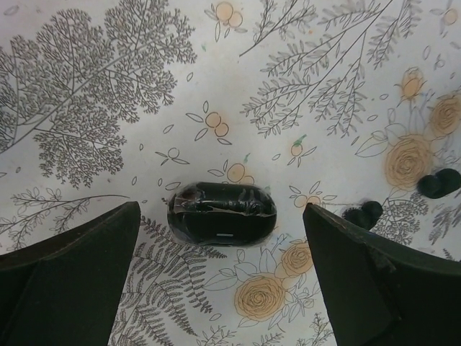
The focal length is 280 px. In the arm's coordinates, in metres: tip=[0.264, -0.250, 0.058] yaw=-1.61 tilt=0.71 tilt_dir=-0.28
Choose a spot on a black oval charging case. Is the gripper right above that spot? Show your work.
Black oval charging case: pixel (209, 213)
Where the gripper would land: (218, 203)
Offset right in the image ~ -0.006 m
Offset up in the image ~ -0.005 m
Image right, in the arm's axes = (cos(yaw), sin(yaw)) = (cos(-1.61), sin(-1.61)) = (-0.039, -0.999)
Image up, in the arm's axes = (-sin(yaw), cos(yaw)) = (0.999, -0.039)
Move = offset right * image right + offset up * image up = -0.006 * (-0.039, -0.999) + (-0.005) * (0.999, -0.039) = (-0.005, 0.006) m
Goal = tip + move = (0.264, -0.250) + (-0.005, 0.006) = (0.259, -0.244) m
Distance to move = sqrt((-0.005)**2 + 0.006**2) = 0.008 m
Lined up (within 0.02 m)? 0.008 < 0.02, so yes
